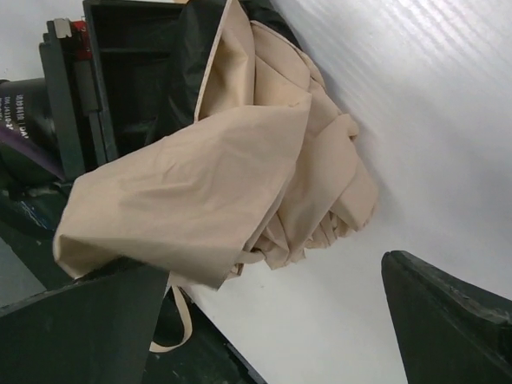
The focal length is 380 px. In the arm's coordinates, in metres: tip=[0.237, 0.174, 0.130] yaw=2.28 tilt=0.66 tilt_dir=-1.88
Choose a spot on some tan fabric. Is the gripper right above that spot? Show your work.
Tan fabric: pixel (251, 188)
Where the gripper would land: (306, 217)
Offset right in the image ≈ -0.005 m
Offset up in the image ≈ 0.028 m
Image right, in the arm's axes = (cos(yaw), sin(yaw)) = (cos(2.28), sin(2.28)) = (-0.651, 0.759)
Image up, in the arm's axes = (-sin(yaw), cos(yaw)) = (-0.759, -0.651)
Move = offset right × image right + offset up × image up = -0.005 × (-0.651, 0.759) + 0.028 × (-0.759, -0.651) = (-0.018, -0.022) m
Target = tip + move = (0.237, 0.174) + (-0.018, -0.022) = (0.219, 0.152) m
Length of the move = √((-0.018)² + (-0.022)²) = 0.028 m
Lined up (within 0.02 m)? 0.028 ≥ 0.02, so no
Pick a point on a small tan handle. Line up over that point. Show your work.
Small tan handle: pixel (189, 328)
Where the gripper would land: (306, 217)
Offset right in the image ≈ -0.134 m
Offset up in the image ≈ -0.156 m
Image right, in the arm's axes = (cos(yaw), sin(yaw)) = (cos(2.28), sin(2.28)) = (-0.651, 0.759)
Image up, in the arm's axes = (-sin(yaw), cos(yaw)) = (-0.759, -0.651)
Move = offset right × image right + offset up × image up = -0.134 × (-0.651, 0.759) + (-0.156) × (-0.759, -0.651) = (0.206, 0.000) m
Target = tip + move = (0.237, 0.174) + (0.206, 0.000) = (0.443, 0.174) m
Length of the move = √(0.206² + 0.000²) = 0.206 m
Lined up before moving (within 0.02 m)? 0.206 ≥ 0.02, so no
